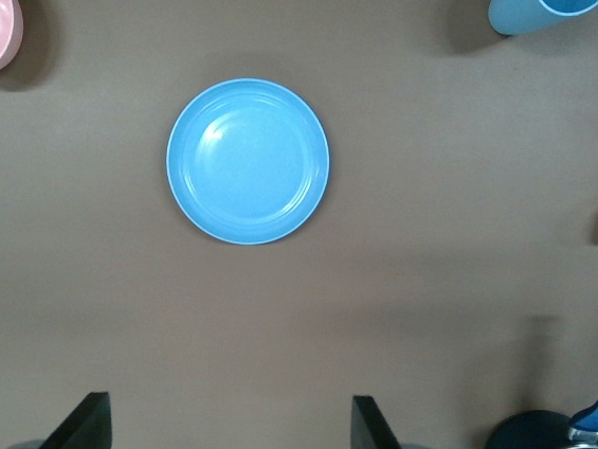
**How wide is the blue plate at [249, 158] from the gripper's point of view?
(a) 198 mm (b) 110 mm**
a

